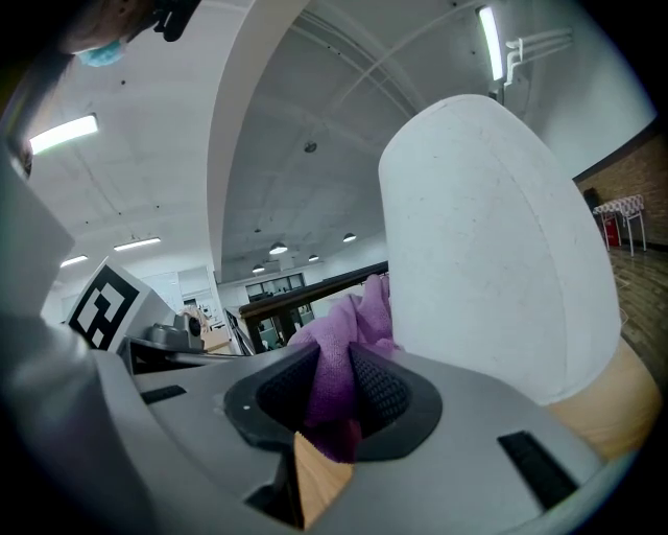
(1) Roughly how much farther back than the spot at [290, 186] is the spot at [201, 282]? I need it in meters. Use a full sentence.
Solution: The spot at [201, 282] is more remote from the camera than the spot at [290, 186] by 1.13 m.
(2) So how far away from us is the spot at [342, 187] in this picture? I need it in meters. Use a full sentence.
Solution: Seen from the camera, the spot at [342, 187] lies at a depth of 4.74 m.
(3) Given the spot at [380, 141] and the spot at [228, 162], return the one farther from the camera. Use a full sentence.
Solution: For the spot at [380, 141] versus the spot at [228, 162], the deeper object is the spot at [380, 141].
(4) Depth to the spot at [376, 246], please. I need it in meters. Use a full sentence.
Solution: The z-distance from the camera to the spot at [376, 246] is 6.70 m.
(5) Need depth of the spot at [308, 155] from the camera. I need it in meters. Use a full sentence.
Solution: Relative to the camera, the spot at [308, 155] sits at a depth of 3.00 m.
